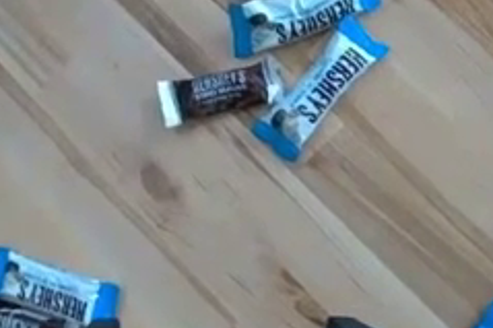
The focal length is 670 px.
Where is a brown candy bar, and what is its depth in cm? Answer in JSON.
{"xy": [246, 87], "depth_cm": 41.6}
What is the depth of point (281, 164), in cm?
42.0
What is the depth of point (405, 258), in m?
0.397
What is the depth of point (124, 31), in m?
0.454
